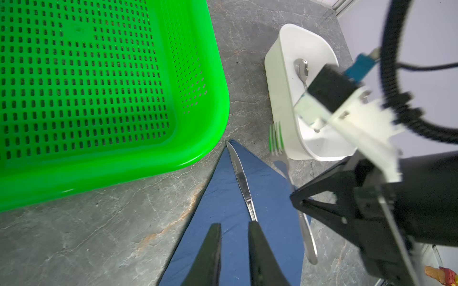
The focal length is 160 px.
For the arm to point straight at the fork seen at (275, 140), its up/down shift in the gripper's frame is 2 inches down.
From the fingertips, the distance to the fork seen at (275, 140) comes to 9 inches.
